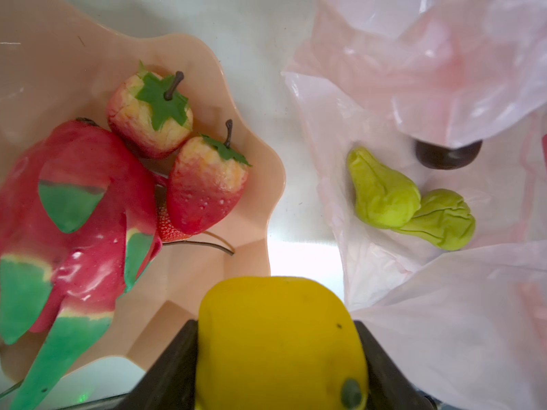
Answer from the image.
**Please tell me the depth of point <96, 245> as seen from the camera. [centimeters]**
13.3 centimetres or so.

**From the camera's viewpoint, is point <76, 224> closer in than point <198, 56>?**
Yes.

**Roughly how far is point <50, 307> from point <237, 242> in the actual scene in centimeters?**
Around 12.8 centimetres, point to point.

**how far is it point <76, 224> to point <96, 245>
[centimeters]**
My estimate is 2.2 centimetres.

